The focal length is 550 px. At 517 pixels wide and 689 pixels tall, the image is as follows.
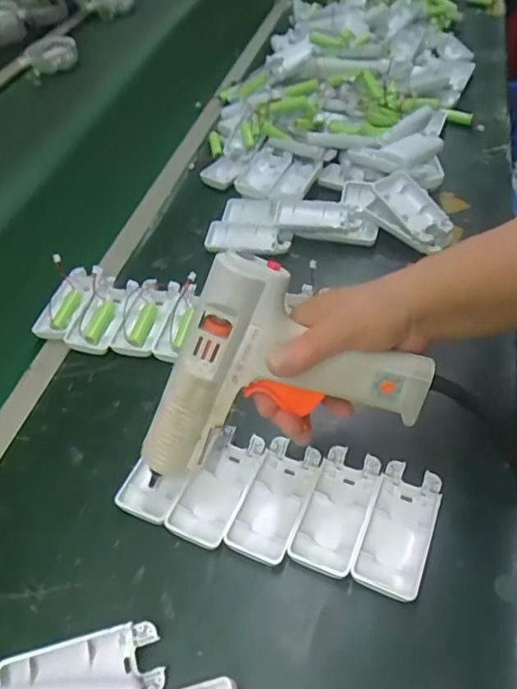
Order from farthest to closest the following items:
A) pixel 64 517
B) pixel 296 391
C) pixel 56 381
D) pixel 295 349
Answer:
pixel 56 381 > pixel 64 517 > pixel 296 391 > pixel 295 349

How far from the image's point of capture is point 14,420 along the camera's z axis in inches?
19.59

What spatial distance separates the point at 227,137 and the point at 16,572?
2.035 ft

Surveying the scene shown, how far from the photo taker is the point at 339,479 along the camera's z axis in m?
0.431

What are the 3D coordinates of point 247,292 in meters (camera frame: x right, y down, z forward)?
(-0.007, -0.033, 0.346)

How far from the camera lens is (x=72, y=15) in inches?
50.65

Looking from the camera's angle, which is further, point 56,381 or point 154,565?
point 56,381

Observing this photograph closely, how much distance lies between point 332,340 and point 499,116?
0.609 m

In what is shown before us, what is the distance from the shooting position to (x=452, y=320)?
1.200 feet

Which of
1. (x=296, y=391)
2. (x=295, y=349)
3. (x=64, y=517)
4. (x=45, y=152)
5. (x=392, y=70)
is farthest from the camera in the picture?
(x=45, y=152)

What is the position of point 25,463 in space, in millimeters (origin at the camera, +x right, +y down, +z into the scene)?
(-197, 101, 466)

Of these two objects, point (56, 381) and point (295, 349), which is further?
point (56, 381)

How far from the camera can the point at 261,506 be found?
1.374 ft

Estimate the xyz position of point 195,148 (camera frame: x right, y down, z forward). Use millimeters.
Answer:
(-89, -278, 781)

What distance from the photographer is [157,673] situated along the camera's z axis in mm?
346

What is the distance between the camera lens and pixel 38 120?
106.3 centimetres

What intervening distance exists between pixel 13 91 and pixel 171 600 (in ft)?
3.262

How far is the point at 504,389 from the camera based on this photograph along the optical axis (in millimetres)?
472

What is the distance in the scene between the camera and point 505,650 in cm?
34.9

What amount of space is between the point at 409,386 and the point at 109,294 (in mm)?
354

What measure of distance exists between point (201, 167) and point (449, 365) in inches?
17.75

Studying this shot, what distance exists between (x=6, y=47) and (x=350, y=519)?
1.245 metres

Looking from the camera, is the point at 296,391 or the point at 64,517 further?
the point at 64,517
